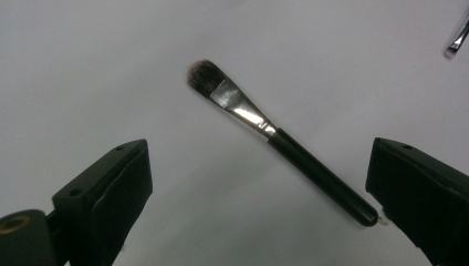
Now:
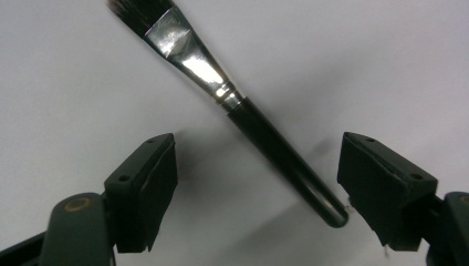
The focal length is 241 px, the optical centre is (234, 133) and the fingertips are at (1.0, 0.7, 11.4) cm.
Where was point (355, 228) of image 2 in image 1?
[388, 230]
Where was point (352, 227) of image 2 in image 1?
[385, 228]
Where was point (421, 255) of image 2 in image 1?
out of view
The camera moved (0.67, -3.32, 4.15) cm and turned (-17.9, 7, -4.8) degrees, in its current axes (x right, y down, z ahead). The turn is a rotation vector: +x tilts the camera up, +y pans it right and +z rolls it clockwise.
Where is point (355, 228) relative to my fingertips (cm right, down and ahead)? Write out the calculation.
Same point in image 1: (388, 230)
Lens distortion: small
Corrected for the turn = (388, 230) rotated by (17.9, -7, 4.8) degrees = (336, 156)
Parallax in y = 156 - 228 = -72 px
Pixels from centre = 156 - 133 = 23 px
Depth = (focal length · move down - pixels from centre · move ahead) / parallax = (241 · (-3.32) - 23 · 4.15) / (-72) = (-800.12 - 95.45) / (-72) = -895.57 / (-72) = 12.4 cm
Right of the camera = (x - centre x) · depth / focal length = (355 - 234) · 12.4 / 241 = 6.2 cm
Down from the camera = (y - centre y) · depth / focal length = (228 - 133) · 12.4 / 241 = 4.9 cm
From the fingertips = (right, down, depth) - fingertips = (6.2, 4.9, 12.4) - (1.0, 0.7, 11.4) = (5.2, 4.2, 1.0) cm
Between the fingers? no
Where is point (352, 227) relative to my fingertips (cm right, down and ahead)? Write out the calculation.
Same point in image 1: (385, 228)
Lens distortion: small
Corrected for the turn = (385, 228) rotated by (17.9, -7, 4.8) degrees = (333, 154)
Parallax in y = 154 - 227 = -73 px
Pixels from centre = 154 - 133 = 21 px
Depth = (focal length · move down - pixels from centre · move ahead) / parallax = (241 · (-3.32) - 21 · 4.15) / (-73) = (-800.12 - 87.15) / (-73) = -887.27 / (-73) = 12.2 cm
Right of the camera = (x - centre x) · depth / focal length = (352 - 234) · 12.2 / 241 = 6.0 cm
Down from the camera = (y - centre y) · depth / focal length = (227 - 133) · 12.2 / 241 = 4.8 cm
From the fingertips = (right, down, depth) - fingertips = (6.0, 4.8, 12.2) - (1.0, 0.7, 11.4) = (5.0, 4.1, 0.8) cm
Between the fingers? no
